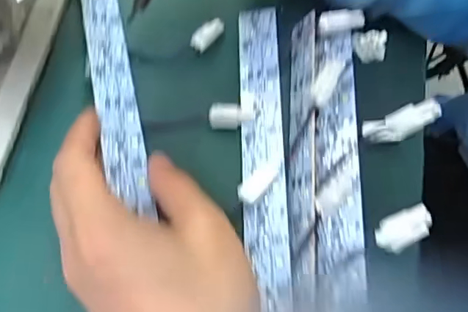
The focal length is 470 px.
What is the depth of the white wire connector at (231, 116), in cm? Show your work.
Edge pixels: (208, 116), (255, 116)
Actual span: about 2.8 cm
Apparent span = 255 - 208 = 47 px
Depth = focal length * actual span / apparent span = 470 * 2.8 / 47 = 28.0 cm
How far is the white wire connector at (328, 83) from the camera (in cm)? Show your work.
Edge pixels: (341, 59), (315, 107)
Actual span: about 3.1 cm
Apparent span = sqrt((341 - 315)^2 + (107 - 59)^2) = 55 px
Depth = focal length * actual span / apparent span = 470 * 3.1 / 55 = 26.5 cm
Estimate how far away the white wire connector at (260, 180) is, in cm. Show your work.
Edge pixels: (239, 200), (281, 162)
Actual span: about 3.2 cm
Apparent span = sqrt((281 - 239)^2 + (200 - 162)^2) = 57 px
Depth = focal length * actual span / apparent span = 470 * 3.2 / 57 = 26.4 cm
